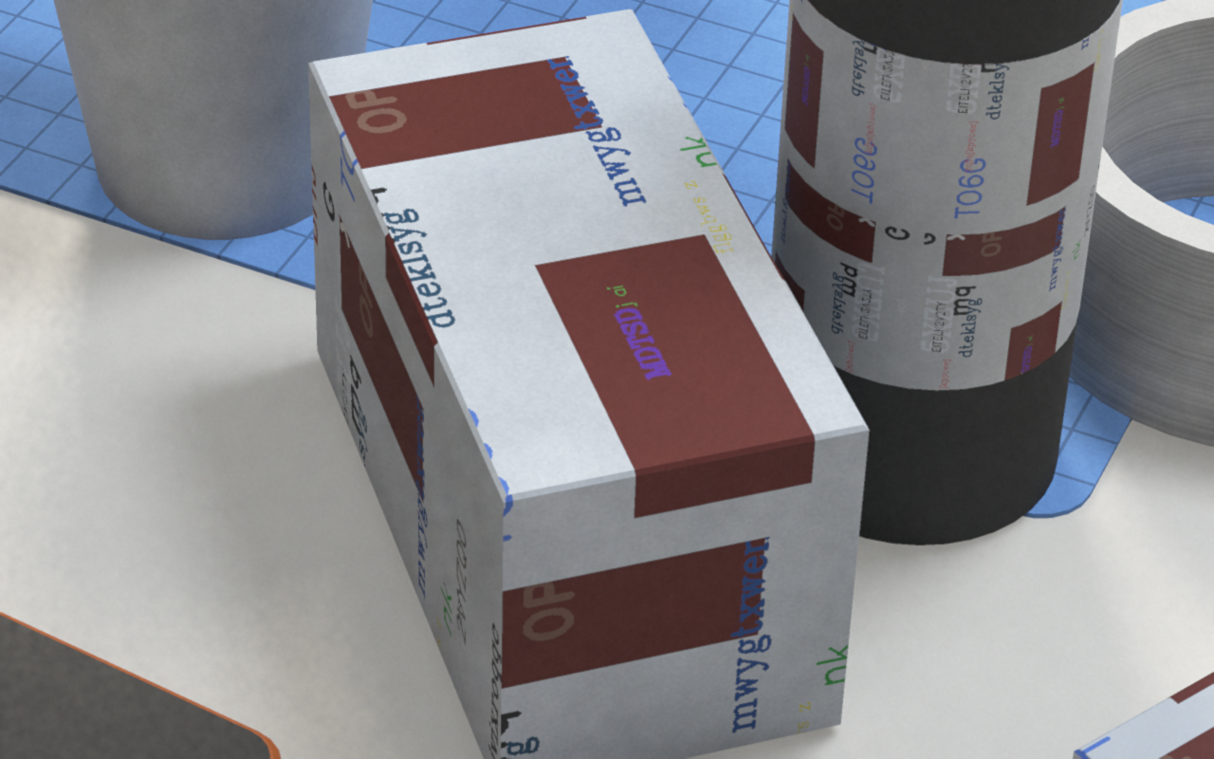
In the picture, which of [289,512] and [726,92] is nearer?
[289,512]

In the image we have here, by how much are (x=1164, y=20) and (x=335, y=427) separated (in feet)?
0.633

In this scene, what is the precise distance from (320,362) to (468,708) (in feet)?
0.355

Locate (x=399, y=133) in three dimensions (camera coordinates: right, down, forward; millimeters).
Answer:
(-39, -46, 705)

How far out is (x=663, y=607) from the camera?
2.157ft

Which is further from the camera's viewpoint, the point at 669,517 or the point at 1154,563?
the point at 1154,563

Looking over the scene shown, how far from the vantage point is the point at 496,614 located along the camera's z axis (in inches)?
25.60

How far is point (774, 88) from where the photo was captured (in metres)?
0.844

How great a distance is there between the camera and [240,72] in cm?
76.2

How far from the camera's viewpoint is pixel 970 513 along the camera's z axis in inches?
28.65

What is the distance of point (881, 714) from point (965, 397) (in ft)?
0.203

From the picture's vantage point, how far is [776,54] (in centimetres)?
85.4

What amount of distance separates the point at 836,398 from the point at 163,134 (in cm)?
18.9

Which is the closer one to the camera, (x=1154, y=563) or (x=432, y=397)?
(x=432, y=397)

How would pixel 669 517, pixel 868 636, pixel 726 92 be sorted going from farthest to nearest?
pixel 726 92 > pixel 868 636 > pixel 669 517

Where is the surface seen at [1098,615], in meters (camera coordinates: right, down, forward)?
(0.094, 0.045, 0.719)

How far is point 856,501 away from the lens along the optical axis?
656mm

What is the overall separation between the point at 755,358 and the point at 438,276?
0.060 meters

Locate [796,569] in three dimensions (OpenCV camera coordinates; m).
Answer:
(0.033, 0.034, 0.662)

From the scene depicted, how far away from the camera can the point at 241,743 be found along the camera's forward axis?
0.676 meters

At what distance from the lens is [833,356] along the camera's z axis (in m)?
0.708

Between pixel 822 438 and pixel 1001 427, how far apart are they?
8.2 cm

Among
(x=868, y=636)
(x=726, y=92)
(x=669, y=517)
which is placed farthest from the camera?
(x=726, y=92)
